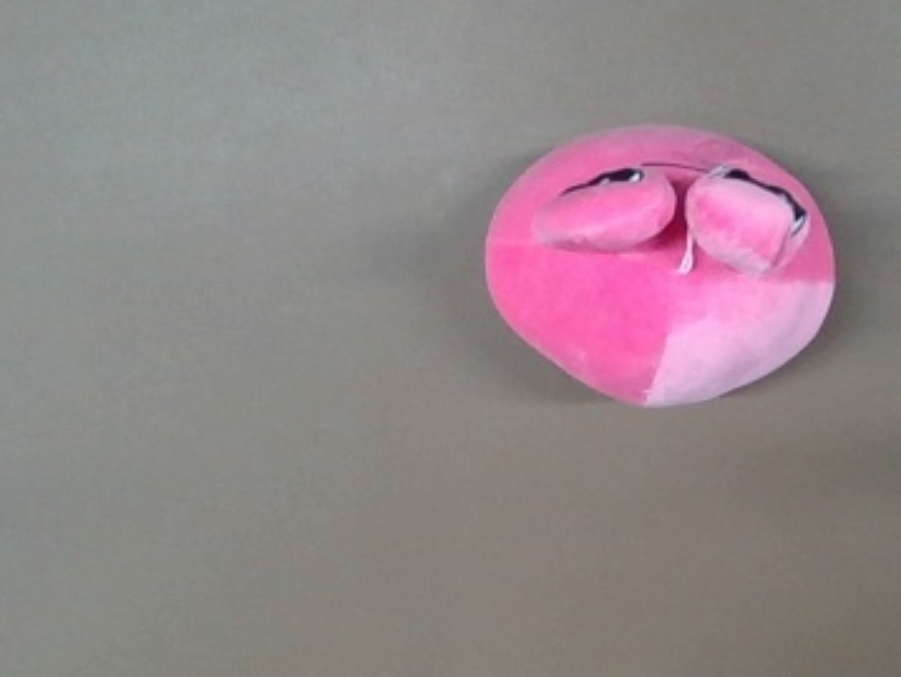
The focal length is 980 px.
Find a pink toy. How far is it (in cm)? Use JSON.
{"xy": [658, 255], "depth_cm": 42.8}
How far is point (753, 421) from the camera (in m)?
0.577
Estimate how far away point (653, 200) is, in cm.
39.8
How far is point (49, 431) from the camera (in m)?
0.619
